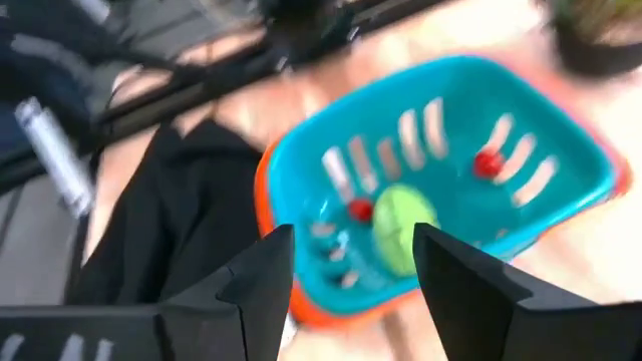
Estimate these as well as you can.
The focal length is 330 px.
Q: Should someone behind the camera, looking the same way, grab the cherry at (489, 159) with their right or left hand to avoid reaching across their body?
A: right
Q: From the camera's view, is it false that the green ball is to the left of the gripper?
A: yes
